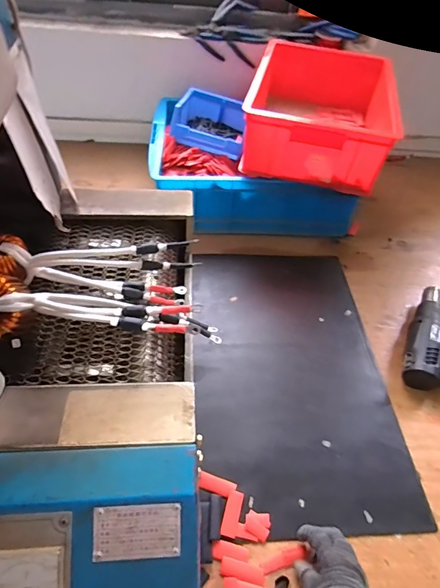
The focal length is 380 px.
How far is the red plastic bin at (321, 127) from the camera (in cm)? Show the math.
Opposite edges: (244, 117), (401, 117)
Actual span ≈ 36.8 cm
Apparent span = 401 - 244 = 157 px
Distance = focal length · actual span / apparent span = 380 · 36.8 / 157 = 89.1 cm
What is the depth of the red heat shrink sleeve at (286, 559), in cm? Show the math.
Opposite edges: (261, 568), (306, 547)
Actual span ≈ 7.0 cm
Apparent span = √((306 - 261)² + (568 - 547)²) = 50 px
Distance = focal length · actual span / apparent span = 380 · 7.0 / 50 = 53.2 cm
